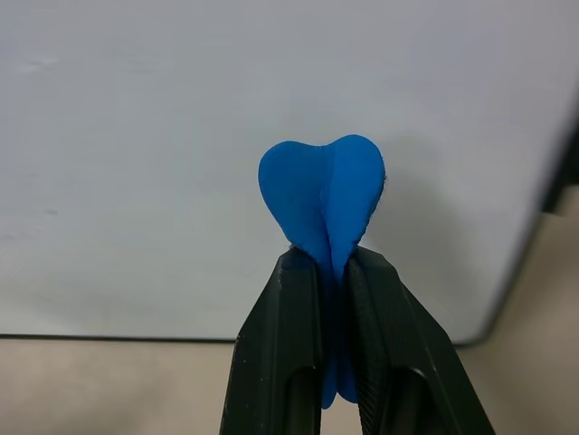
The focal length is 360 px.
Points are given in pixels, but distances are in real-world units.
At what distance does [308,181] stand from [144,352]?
0.176 metres

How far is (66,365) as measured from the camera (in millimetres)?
214

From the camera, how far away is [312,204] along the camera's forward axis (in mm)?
92

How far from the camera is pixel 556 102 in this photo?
0.112 metres

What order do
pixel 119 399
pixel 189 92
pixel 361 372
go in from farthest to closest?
pixel 119 399 → pixel 189 92 → pixel 361 372

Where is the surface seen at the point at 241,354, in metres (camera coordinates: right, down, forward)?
(-0.008, 0.024, 0.063)

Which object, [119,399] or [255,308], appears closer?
[255,308]

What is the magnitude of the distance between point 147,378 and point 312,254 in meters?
0.171

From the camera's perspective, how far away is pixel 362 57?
0.355 ft

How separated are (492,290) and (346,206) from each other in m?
0.122

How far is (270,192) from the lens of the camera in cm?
9.2

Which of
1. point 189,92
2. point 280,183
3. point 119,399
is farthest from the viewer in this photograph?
point 119,399

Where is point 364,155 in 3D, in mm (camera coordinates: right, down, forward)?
(20, -16, 91)

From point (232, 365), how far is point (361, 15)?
0.318 ft

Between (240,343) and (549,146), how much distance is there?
0.123m

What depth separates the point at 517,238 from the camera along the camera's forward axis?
0.148 meters

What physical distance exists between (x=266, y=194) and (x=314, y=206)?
0.042ft

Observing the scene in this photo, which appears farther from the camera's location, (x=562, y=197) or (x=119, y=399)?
(x=119, y=399)

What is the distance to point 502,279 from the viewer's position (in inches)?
6.46

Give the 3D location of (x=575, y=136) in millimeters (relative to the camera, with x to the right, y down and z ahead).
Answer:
(98, -27, 119)

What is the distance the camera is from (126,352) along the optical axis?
21.5 cm

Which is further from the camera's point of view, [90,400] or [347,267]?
[90,400]

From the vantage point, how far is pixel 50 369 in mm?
213
